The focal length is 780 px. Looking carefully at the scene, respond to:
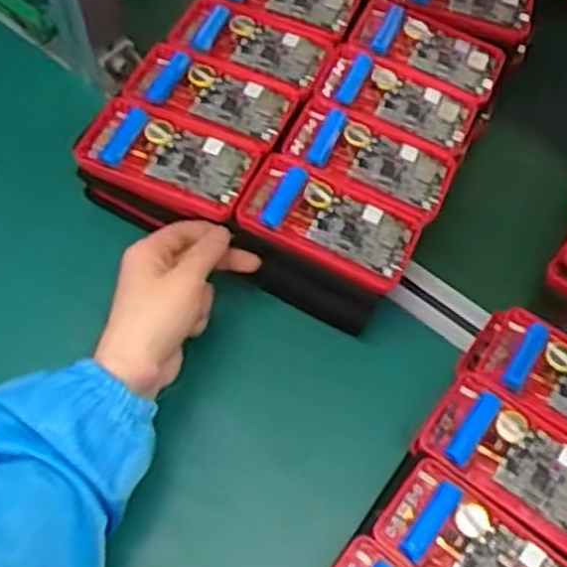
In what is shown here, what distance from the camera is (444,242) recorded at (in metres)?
0.669

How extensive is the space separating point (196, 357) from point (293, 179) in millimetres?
148

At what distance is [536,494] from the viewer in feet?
1.616

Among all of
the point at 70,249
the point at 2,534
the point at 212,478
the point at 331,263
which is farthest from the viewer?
the point at 70,249

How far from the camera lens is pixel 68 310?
2.444 ft

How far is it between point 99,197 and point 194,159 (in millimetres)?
112

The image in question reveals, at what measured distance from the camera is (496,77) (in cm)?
63.0

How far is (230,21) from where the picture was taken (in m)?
0.627

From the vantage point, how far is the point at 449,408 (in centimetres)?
51.5

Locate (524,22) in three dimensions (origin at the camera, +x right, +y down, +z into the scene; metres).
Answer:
(0.208, -0.225, 0.653)

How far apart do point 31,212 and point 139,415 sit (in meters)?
0.199

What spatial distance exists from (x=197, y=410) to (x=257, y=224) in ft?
0.498

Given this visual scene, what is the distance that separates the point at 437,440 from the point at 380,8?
0.361 metres

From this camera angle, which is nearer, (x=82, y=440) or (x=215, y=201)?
(x=82, y=440)

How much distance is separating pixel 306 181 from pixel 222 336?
0.424 ft

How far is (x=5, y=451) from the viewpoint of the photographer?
0.476 metres

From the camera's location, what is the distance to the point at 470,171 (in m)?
0.671

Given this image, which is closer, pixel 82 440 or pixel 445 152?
pixel 82 440

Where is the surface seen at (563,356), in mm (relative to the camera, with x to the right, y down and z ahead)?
(191, 50, 526)

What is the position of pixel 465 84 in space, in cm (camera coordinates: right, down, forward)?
(14.7, -16.0, 61.8)

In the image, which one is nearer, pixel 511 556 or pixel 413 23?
pixel 511 556

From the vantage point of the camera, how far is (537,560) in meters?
0.475

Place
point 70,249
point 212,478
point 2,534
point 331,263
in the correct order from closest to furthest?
point 2,534 → point 331,263 → point 212,478 → point 70,249
